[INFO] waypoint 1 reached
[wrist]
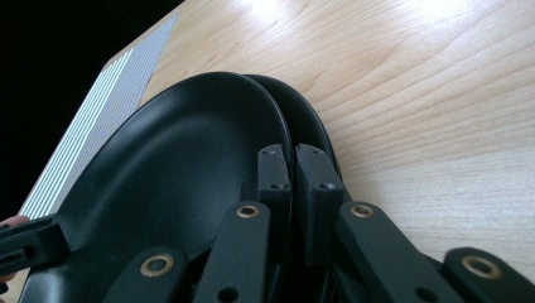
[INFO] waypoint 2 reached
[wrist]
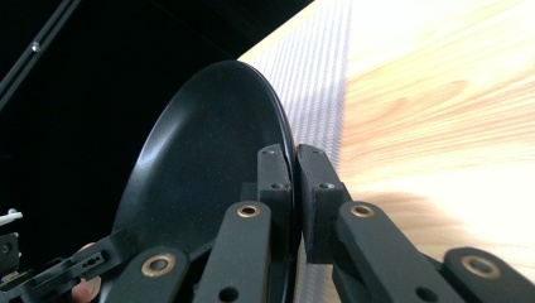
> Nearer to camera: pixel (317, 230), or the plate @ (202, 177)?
Of pixel (317, 230) and the plate @ (202, 177), the lower depth value goes to pixel (317, 230).
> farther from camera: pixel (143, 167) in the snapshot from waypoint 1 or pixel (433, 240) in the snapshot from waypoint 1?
Of the two, pixel (143, 167) in the snapshot from waypoint 1 and pixel (433, 240) in the snapshot from waypoint 1, the farther is pixel (143, 167) in the snapshot from waypoint 1.
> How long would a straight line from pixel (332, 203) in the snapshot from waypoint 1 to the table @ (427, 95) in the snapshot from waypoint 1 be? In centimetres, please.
As the crow flies, pixel (332, 203) in the snapshot from waypoint 1 to the table @ (427, 95) in the snapshot from waypoint 1 is 10.1 centimetres.
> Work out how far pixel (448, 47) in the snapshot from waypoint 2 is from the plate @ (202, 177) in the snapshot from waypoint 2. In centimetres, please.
Going straight from pixel (448, 47) in the snapshot from waypoint 2 to the plate @ (202, 177) in the snapshot from waypoint 2 covers 21.0 centimetres.
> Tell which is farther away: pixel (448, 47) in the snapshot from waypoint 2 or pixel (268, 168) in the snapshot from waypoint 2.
Of pixel (448, 47) in the snapshot from waypoint 2 and pixel (268, 168) in the snapshot from waypoint 2, the one farther from the camera is pixel (448, 47) in the snapshot from waypoint 2.
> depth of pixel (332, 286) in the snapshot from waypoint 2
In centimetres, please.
The range from the camera to pixel (332, 286) in the snapshot from waypoint 2 is 19.8 centimetres.
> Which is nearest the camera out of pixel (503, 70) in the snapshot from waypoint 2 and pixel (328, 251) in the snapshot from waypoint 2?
Weighing pixel (503, 70) in the snapshot from waypoint 2 against pixel (328, 251) in the snapshot from waypoint 2 for camera distance, the nearer is pixel (328, 251) in the snapshot from waypoint 2.
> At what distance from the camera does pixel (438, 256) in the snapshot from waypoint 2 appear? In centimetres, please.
Pixel (438, 256) in the snapshot from waypoint 2 lies at roughly 15.6 centimetres from the camera.
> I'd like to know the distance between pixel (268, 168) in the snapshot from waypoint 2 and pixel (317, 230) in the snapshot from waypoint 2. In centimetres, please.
Measured point to point, pixel (268, 168) in the snapshot from waypoint 2 and pixel (317, 230) in the snapshot from waypoint 2 are 2.4 centimetres apart.
